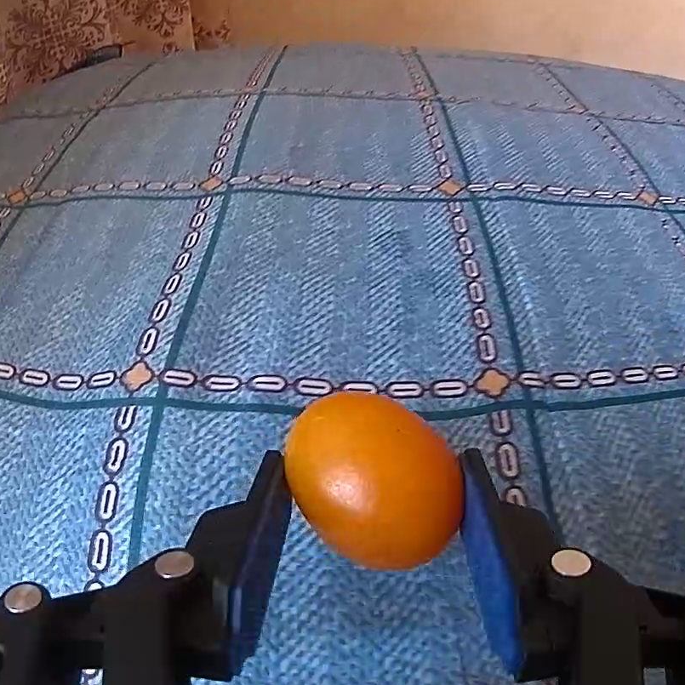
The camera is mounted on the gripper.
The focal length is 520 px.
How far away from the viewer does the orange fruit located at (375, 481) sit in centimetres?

10.2 cm

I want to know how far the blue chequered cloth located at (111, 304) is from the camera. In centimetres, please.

20.0 cm

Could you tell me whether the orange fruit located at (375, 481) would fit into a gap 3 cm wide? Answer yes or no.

no

